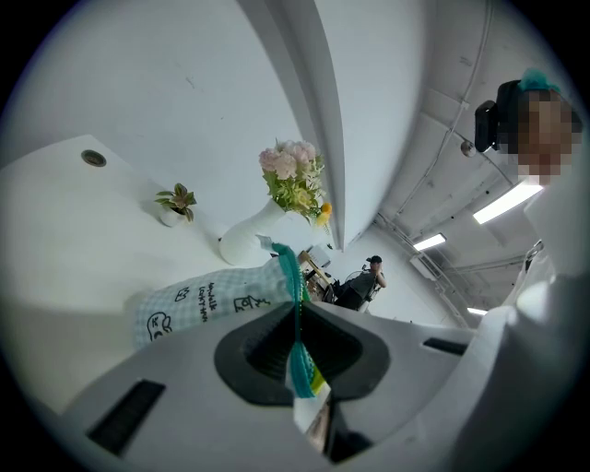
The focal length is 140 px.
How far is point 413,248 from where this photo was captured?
3637 mm

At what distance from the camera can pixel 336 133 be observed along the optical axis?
653mm

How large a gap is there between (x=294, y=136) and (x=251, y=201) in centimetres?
43.1

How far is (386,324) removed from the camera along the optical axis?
0.066 meters

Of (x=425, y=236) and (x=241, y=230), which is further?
(x=425, y=236)

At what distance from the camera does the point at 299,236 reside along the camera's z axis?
1.636m

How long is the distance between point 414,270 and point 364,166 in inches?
187.18

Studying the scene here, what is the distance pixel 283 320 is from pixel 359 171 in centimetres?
130.5

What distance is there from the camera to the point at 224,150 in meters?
0.481

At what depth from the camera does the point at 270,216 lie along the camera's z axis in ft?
1.146

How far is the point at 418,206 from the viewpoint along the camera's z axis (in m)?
2.486

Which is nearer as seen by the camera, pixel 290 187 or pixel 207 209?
pixel 290 187

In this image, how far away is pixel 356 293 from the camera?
6.957ft

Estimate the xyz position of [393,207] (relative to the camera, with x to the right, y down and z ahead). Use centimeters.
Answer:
(258.3, -76.2, 324.0)

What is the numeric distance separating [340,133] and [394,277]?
494.5 cm

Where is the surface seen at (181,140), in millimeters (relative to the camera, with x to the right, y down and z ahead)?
(-398, -332, 342)

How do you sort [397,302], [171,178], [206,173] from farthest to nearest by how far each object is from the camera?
1. [397,302]
2. [206,173]
3. [171,178]
